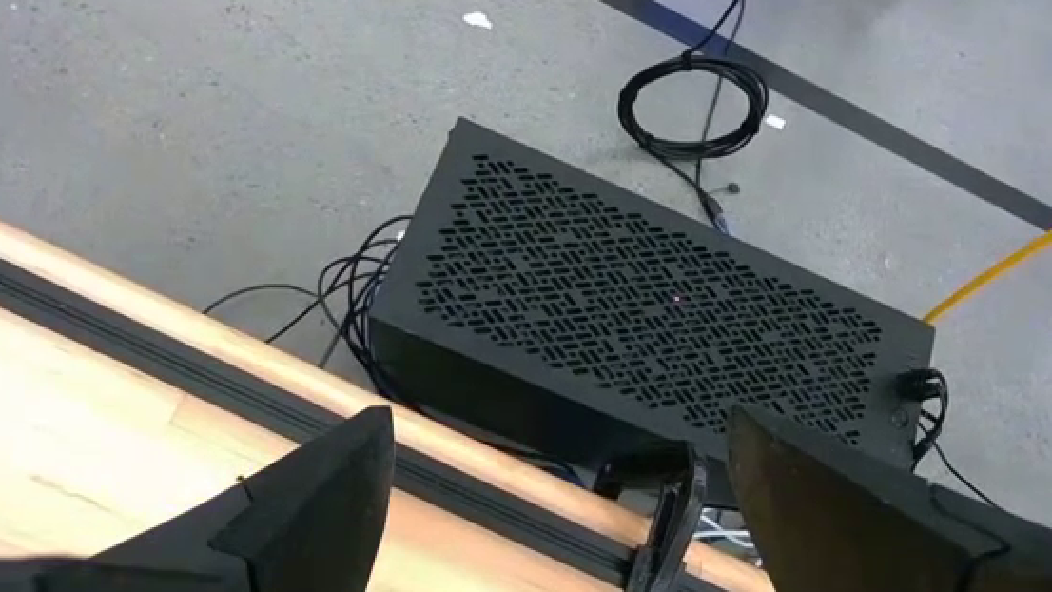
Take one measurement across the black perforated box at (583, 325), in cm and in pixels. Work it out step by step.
Actual size ≈ 59.8 cm
Edge pixels: (397, 243), (905, 467)
Apparent size = √((905 - 397)² + (467 - 243)²) = 555 px
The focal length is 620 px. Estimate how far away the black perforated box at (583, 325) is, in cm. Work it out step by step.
Distance = focal length × actual size / apparent size = 620 × 59.8 / 555 = 66.8 cm
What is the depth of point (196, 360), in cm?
29.6
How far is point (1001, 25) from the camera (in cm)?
164.6
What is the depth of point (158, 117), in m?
1.22
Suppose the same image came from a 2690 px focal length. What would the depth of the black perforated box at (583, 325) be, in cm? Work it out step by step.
Distance = focal length × actual size / apparent size = 2690 × 59.8 / 555 = 289.8 cm
